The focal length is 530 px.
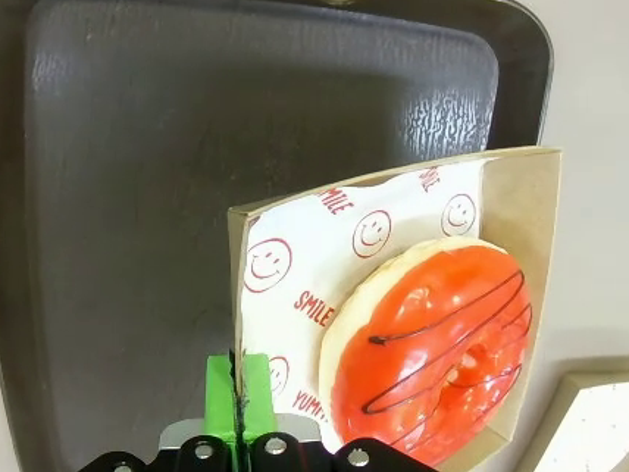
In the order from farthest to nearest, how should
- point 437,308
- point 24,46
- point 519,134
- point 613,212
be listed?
point 613,212, point 519,134, point 24,46, point 437,308

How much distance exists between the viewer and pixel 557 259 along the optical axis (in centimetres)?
32.5

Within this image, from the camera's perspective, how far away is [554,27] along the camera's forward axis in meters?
0.270

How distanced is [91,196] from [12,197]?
0.153 feet

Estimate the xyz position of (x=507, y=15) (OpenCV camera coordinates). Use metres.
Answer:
(0.100, -0.109, 0.241)

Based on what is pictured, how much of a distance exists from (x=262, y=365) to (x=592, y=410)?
36.8cm

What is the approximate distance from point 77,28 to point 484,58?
215 mm

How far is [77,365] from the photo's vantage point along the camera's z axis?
1.019 feet

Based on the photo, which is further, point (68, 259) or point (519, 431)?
point (519, 431)

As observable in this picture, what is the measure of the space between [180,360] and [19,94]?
0.183 metres

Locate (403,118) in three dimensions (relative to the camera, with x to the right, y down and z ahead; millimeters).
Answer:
(48, -62, 276)

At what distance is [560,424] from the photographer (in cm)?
34.4

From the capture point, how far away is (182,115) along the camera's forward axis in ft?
0.855

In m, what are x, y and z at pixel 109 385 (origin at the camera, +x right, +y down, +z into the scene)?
(-0.131, 0.099, 0.318)

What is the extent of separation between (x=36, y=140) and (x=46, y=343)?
0.430 ft

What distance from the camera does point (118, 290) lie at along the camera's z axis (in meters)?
0.293

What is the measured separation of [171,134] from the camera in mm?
264

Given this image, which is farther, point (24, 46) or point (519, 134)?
point (519, 134)

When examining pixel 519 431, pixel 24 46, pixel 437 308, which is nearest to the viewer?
pixel 437 308

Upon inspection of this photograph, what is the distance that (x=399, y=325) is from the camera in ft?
0.531

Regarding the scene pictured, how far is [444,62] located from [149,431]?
0.297 meters

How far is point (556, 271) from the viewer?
1.077ft

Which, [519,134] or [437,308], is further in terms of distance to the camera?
[519,134]
